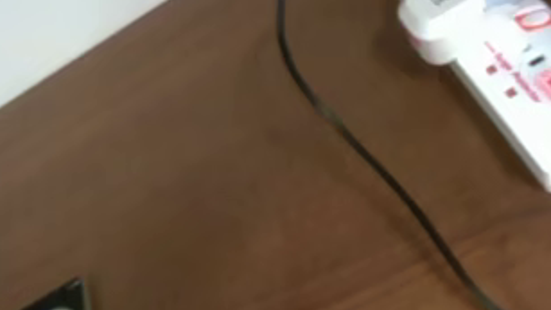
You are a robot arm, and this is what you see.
(1) How much more remote from the camera is the spot at <171, 68> than the spot at <451, 77>, in m?
Solution: 0.150 m.
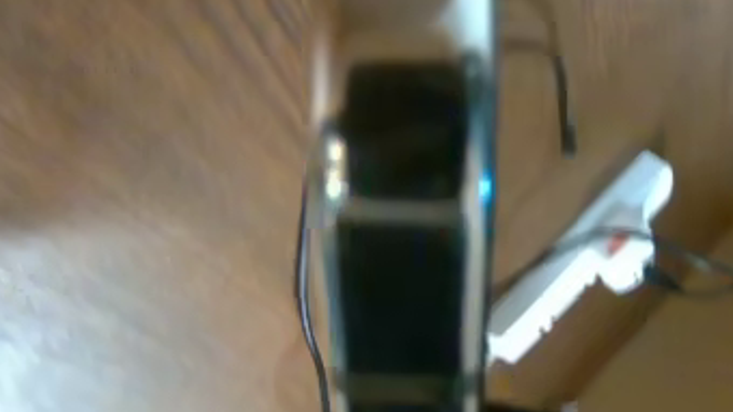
(2) How much more remote from the camera is the spot at <686, 242> than the spot at <208, 117>, in m?
Solution: 0.534 m.
